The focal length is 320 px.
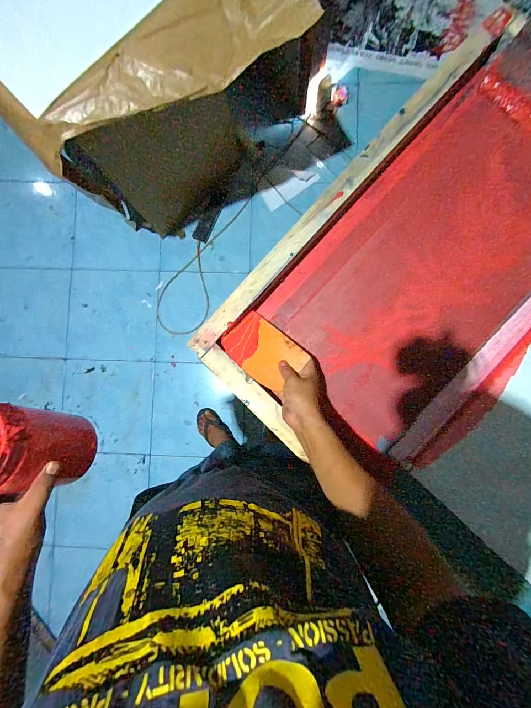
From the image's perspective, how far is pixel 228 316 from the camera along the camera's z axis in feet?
1.81

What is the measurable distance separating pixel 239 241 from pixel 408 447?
110.2 cm

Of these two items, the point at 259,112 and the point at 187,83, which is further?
the point at 259,112

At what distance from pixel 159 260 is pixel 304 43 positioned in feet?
3.23

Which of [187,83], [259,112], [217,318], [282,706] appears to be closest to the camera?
[282,706]

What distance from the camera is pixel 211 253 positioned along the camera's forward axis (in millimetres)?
1365

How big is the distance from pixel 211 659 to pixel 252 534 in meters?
0.09

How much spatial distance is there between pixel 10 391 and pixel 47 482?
1330 mm

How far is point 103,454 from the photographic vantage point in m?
1.35

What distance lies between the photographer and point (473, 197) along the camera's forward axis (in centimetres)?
60.5

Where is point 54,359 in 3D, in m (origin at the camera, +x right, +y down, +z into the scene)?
(-0.910, 0.025, 1.361)

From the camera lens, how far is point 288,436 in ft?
1.74

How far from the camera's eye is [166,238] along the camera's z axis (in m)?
1.34

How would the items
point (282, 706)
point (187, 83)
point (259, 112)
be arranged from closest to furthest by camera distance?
point (282, 706) → point (187, 83) → point (259, 112)

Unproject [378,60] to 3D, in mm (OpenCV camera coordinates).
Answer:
(494, -1283, 1378)

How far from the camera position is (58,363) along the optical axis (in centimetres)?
136.3

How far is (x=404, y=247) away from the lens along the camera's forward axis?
1.964 ft

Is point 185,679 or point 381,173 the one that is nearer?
point 185,679

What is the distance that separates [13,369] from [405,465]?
1.55 m

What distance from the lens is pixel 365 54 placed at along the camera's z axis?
1.37m

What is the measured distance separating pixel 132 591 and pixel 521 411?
640 mm

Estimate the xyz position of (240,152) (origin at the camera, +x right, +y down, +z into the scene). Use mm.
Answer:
(-103, -850, 1327)

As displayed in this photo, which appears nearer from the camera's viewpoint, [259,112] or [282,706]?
[282,706]
